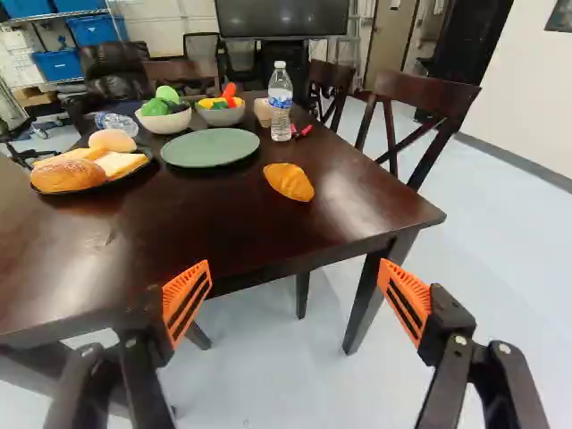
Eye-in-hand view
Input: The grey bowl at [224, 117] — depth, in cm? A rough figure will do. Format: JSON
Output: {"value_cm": 69}
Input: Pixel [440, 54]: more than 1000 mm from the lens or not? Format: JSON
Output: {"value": true}
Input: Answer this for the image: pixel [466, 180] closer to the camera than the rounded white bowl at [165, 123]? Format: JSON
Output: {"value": false}
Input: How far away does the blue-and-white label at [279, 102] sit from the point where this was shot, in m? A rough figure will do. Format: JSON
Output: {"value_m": 0.57}
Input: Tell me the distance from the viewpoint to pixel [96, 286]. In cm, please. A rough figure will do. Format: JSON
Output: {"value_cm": 27}
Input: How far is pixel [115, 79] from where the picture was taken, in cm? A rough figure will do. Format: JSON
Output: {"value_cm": 227}
